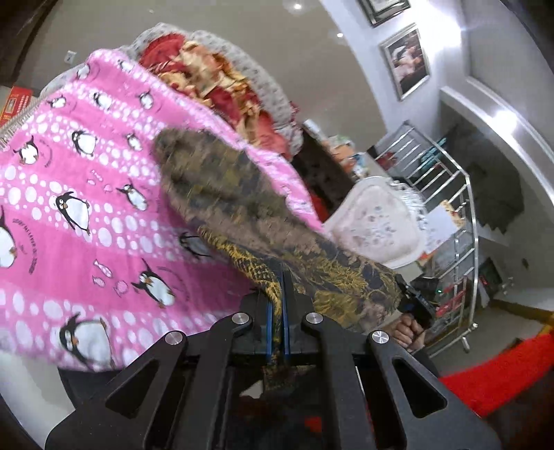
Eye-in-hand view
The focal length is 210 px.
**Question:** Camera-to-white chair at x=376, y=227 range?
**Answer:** 943 mm

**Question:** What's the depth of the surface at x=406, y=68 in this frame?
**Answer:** 1445 mm

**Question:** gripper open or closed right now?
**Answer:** closed

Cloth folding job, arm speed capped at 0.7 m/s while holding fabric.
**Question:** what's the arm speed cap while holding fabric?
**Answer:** The cap is 0.7 m/s.

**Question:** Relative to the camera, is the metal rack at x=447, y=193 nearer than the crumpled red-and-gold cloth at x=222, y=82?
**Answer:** No

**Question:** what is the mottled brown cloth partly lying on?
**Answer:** the pink patterned fabric

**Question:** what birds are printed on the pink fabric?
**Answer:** penguins

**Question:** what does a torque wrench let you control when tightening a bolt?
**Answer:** how much torque is applied

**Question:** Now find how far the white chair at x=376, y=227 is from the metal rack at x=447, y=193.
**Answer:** 2129 mm

